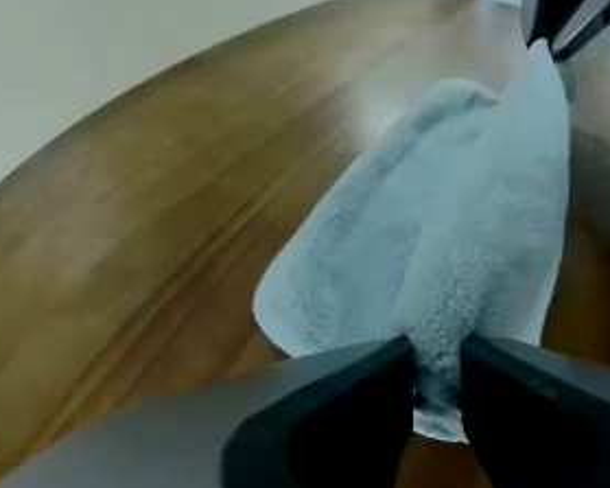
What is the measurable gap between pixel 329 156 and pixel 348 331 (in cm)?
15.9

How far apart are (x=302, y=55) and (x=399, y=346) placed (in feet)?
1.32

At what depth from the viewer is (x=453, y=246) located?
11.1cm

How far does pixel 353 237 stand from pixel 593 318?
167 mm

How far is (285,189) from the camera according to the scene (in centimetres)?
26.4

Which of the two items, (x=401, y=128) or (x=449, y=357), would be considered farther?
(x=401, y=128)

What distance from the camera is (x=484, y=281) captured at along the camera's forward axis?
0.11 meters

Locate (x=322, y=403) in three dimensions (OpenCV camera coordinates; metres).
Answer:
(0.002, 0.035, 0.072)

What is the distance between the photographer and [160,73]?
0.41m

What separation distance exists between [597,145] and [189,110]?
442mm

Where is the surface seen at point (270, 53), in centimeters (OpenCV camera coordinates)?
(-6.0, -24.7, 40.7)

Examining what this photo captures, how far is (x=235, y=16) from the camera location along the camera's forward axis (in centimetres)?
43.3

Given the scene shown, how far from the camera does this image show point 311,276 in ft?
0.65

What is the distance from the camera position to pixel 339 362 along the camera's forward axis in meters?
0.09

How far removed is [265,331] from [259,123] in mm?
203

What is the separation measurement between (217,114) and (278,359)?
0.25 meters

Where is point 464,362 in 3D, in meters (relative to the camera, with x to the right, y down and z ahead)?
(0.047, 0.039, 0.095)

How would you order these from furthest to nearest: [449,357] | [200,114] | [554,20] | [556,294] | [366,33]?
1. [366,33]
2. [200,114]
3. [554,20]
4. [556,294]
5. [449,357]

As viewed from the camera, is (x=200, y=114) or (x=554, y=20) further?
(x=200, y=114)

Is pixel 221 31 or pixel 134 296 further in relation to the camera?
pixel 221 31

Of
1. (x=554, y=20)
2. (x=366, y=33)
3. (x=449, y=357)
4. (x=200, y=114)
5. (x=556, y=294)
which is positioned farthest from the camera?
(x=366, y=33)

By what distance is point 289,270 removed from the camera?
209 millimetres

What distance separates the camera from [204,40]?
0.43 metres
